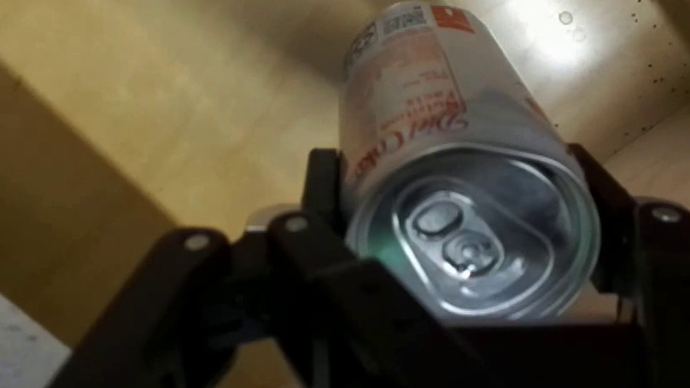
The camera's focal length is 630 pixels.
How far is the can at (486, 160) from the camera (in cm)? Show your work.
Physical size ≈ 5.1 cm
Endpoints: (343, 162), (574, 159)
Apparent size = √((574 - 343)² + (162 - 159)²) = 231 px
Depth = focal length × physical size / apparent size = 630 × 5.1 / 231 = 13.9 cm
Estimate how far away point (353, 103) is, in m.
0.17
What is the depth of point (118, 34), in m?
0.25
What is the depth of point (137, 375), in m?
0.09
